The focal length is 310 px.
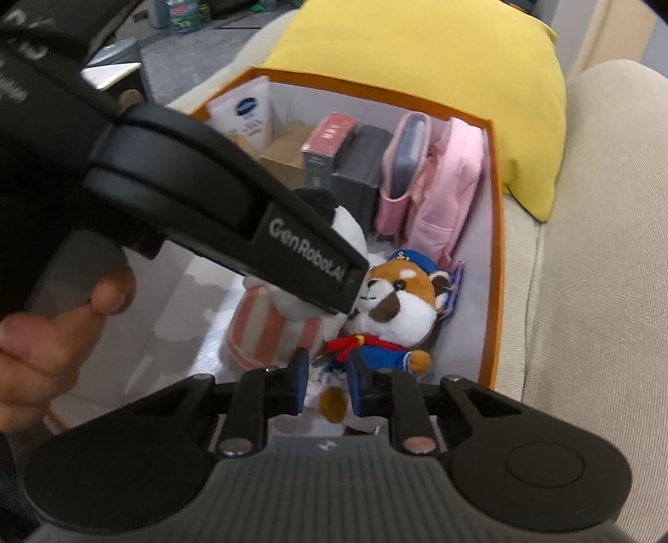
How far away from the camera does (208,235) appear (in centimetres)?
9.1

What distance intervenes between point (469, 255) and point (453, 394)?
138 mm

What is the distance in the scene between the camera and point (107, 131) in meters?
0.078

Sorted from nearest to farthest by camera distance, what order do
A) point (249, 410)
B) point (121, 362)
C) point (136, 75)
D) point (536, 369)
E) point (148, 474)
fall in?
point (148, 474) < point (249, 410) < point (121, 362) < point (536, 369) < point (136, 75)

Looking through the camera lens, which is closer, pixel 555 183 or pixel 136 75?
pixel 555 183

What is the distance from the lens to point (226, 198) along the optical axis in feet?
0.304

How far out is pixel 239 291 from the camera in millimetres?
249

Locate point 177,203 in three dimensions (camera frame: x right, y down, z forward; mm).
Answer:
(-46, -23, 83)

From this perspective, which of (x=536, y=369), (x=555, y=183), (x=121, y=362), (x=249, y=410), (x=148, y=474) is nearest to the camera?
(x=148, y=474)

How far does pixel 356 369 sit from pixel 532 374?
9.44 inches

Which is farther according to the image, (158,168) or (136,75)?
(136,75)

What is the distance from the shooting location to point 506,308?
283mm

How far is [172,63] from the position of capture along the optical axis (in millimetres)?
1458

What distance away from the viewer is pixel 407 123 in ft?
0.690

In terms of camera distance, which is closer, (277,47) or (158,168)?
(158,168)

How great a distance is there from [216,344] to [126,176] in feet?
0.566

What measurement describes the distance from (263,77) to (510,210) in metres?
0.321

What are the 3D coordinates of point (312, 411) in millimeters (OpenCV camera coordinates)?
(-13, 88, 198)

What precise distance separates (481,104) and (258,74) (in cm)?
24.1

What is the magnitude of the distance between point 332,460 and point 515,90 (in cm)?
40.8

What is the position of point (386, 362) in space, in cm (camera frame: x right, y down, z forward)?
(3.2, 4.7, 17.6)

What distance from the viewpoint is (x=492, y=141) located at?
0.617 feet

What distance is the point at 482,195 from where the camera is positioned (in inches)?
7.52
